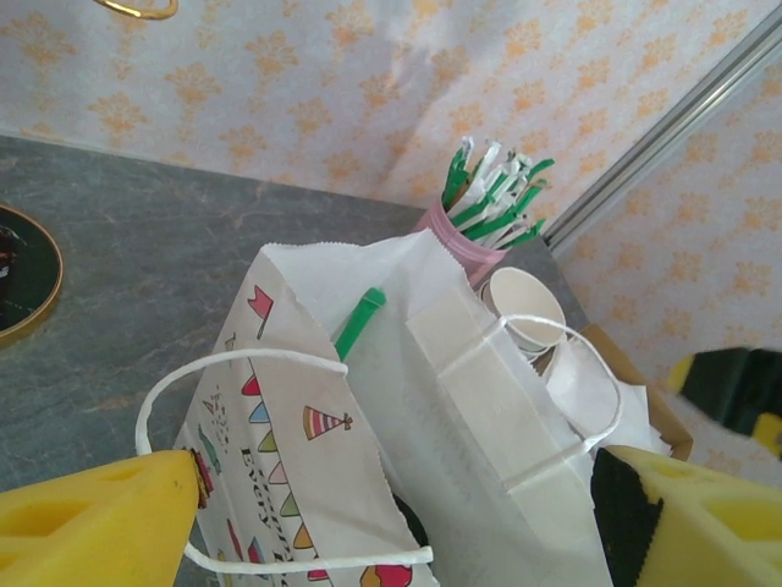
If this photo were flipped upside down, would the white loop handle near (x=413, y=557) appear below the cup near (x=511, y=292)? no
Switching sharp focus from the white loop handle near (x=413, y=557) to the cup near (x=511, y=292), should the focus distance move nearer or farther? farther
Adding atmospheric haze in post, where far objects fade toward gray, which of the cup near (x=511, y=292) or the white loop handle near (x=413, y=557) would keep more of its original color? the white loop handle
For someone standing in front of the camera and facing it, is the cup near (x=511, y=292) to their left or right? left
